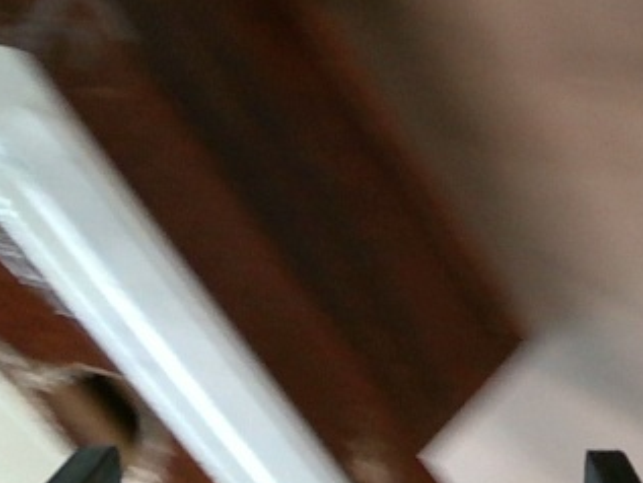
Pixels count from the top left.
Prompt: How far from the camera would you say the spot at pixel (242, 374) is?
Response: It's about 318 mm away.

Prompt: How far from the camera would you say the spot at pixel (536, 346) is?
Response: It's about 476 mm away.

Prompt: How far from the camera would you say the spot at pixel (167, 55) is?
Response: It's about 358 mm away.

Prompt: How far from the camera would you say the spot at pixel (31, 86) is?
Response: It's about 277 mm away.

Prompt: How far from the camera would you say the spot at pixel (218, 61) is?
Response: It's about 369 mm away.

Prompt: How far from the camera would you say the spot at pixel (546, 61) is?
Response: It's about 279 mm away.

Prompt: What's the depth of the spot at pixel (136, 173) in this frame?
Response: The spot at pixel (136, 173) sits about 300 mm away.

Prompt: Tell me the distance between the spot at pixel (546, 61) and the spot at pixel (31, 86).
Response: Somewhere around 182 mm.

